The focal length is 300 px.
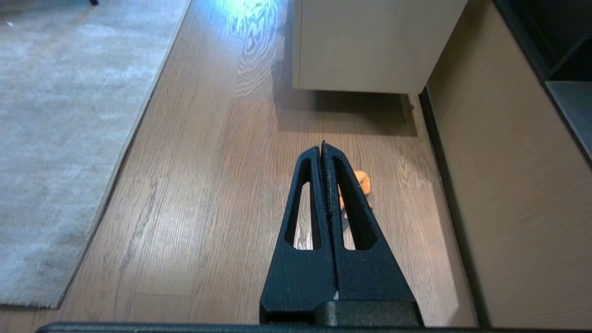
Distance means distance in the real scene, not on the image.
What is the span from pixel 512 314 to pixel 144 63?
126.0cm

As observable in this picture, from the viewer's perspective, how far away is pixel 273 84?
1.026 m

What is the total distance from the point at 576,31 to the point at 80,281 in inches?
41.88

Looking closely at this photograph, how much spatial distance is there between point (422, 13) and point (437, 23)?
5.1 centimetres

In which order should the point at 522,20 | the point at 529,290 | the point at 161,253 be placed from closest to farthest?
the point at 529,290
the point at 522,20
the point at 161,253

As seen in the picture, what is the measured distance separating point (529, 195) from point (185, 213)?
29.23 inches

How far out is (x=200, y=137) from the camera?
89.3cm

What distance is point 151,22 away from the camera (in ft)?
3.911

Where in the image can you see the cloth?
(362, 181)

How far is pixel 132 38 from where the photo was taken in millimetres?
1133

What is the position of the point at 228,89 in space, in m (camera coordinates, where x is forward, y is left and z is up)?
(1.009, 0.230, 0.259)

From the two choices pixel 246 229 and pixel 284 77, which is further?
pixel 284 77

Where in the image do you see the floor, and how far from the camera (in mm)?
(207, 184), 807 mm

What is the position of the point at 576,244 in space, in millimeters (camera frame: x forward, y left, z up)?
(429, -412, -117)

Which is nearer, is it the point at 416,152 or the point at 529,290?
the point at 529,290

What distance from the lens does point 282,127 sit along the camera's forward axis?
0.926 m

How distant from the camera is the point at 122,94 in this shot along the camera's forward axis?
3.199 ft

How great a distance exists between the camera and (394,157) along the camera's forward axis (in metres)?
0.881

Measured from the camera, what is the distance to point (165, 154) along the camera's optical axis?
85.7cm
